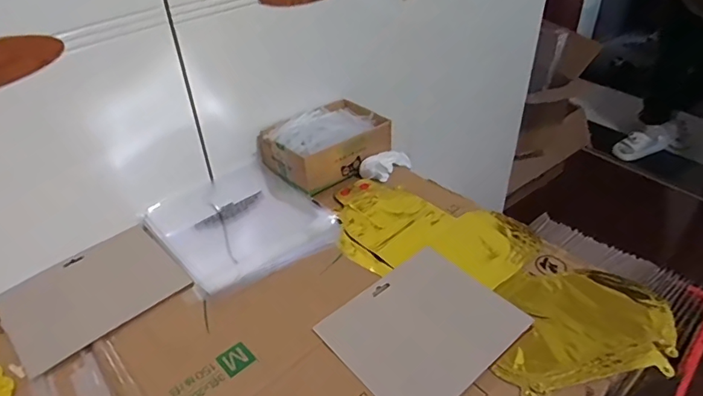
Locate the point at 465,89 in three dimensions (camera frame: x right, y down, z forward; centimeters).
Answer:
(32.5, -30.9, 137.1)

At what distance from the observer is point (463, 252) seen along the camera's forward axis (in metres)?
0.652

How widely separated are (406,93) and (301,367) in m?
1.017

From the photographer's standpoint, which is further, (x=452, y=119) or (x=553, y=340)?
(x=452, y=119)

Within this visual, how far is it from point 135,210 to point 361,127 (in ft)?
1.230

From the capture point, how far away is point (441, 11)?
1.190m

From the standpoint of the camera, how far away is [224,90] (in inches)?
29.40

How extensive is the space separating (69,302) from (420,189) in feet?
1.702

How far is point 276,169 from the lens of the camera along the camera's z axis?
79.0cm

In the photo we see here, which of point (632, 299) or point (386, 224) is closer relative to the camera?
point (632, 299)

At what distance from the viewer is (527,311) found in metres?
0.577

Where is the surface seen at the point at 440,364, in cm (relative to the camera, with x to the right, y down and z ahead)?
(9.6, 18.0, 52.3)

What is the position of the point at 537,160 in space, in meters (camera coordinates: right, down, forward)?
(0.684, -0.139, 1.769)

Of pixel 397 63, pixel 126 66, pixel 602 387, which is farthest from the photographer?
pixel 397 63

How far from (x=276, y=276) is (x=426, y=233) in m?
0.218

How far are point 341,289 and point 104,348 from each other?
0.279m

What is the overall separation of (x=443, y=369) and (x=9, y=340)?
0.498 m

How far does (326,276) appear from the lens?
0.630m

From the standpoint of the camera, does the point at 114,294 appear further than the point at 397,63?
No

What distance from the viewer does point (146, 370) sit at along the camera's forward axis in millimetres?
520

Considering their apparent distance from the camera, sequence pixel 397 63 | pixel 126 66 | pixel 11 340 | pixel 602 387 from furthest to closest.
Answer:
pixel 397 63
pixel 126 66
pixel 11 340
pixel 602 387

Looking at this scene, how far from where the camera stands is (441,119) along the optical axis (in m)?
1.433

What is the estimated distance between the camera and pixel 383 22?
4.063 ft
